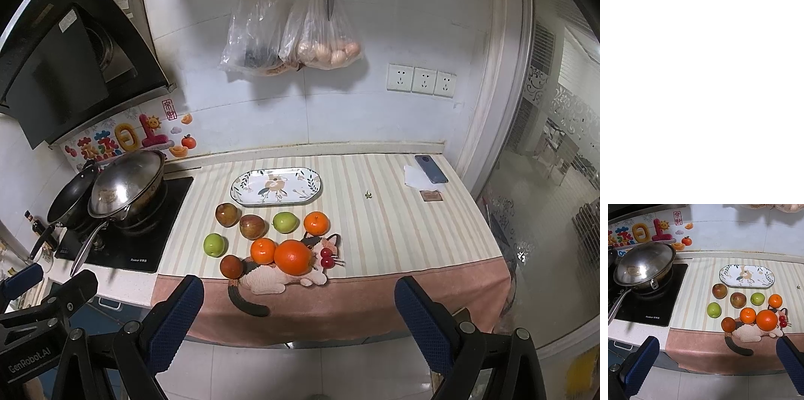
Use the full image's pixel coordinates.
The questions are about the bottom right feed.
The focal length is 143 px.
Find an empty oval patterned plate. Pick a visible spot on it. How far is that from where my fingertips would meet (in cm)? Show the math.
Where the fingertips would meet: pixel (716, 332), depth ≈ 13.1 cm
Empty oval patterned plate: pixel (765, 283), depth ≈ 67.4 cm
Forward = object depth − fingertip depth = 67.4 − 13.1 = 54.3 cm
Right of the fingertips ≈ 23.8 cm
Down from the fingertips ≈ -9.2 cm
Straight-line distance = √(forward² + right² + down²) = √(54.3² + 23.8² + (-9.2)²) = 60.0 cm
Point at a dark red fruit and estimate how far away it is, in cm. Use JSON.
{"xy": [728, 324], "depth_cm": 50.5}
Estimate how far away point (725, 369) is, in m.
0.558
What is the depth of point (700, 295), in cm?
65.3
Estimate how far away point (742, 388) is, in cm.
99.5
